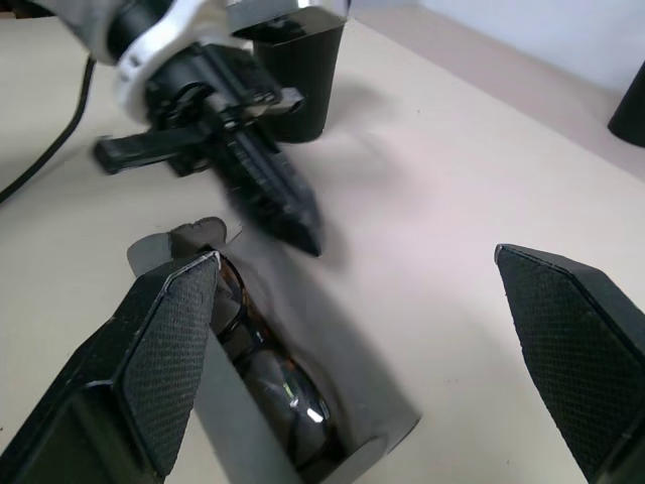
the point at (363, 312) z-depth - 21.5 centimetres
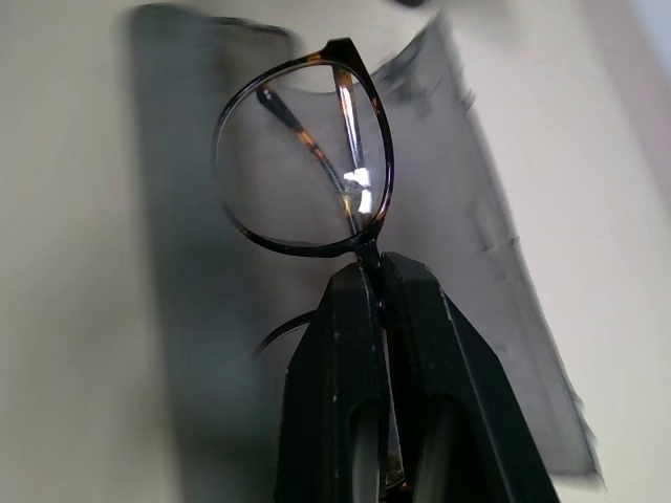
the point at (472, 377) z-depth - 6.1 centimetres
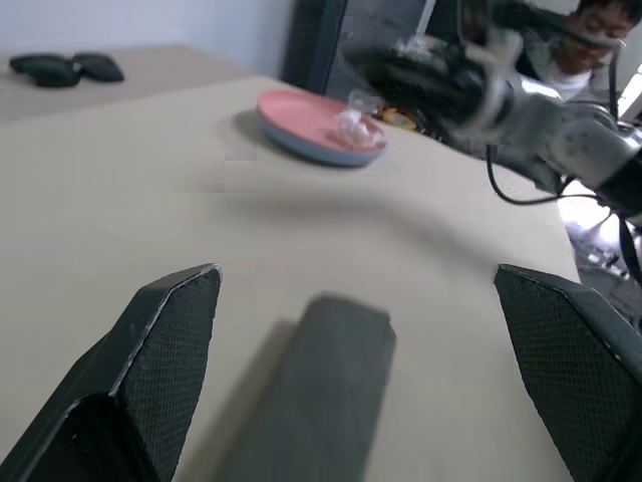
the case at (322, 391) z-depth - 19.4 centimetres
